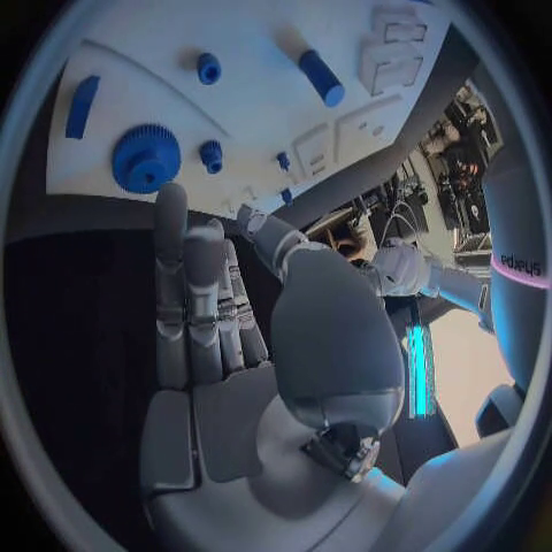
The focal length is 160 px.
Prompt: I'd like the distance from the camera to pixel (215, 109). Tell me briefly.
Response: Maybe 9.7 cm.

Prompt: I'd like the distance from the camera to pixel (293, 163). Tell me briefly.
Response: Maybe 22.8 cm.

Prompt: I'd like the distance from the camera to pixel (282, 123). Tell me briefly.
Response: Maybe 14.2 cm.

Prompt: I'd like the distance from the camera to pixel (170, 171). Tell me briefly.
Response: Maybe 11.3 cm.

